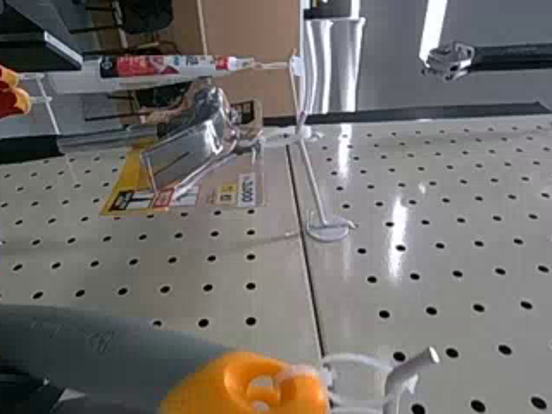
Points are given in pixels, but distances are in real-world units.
How far off is the spot at (430, 19) from the spot at (235, 311)?

161.5 centimeters

Which sits further from the lens, the spot at (38, 275) or the spot at (295, 337)?

the spot at (38, 275)

Going by depth from the camera, is the spot at (430, 19) the nearer one relative to the spot at (235, 311)? Yes or no?

no

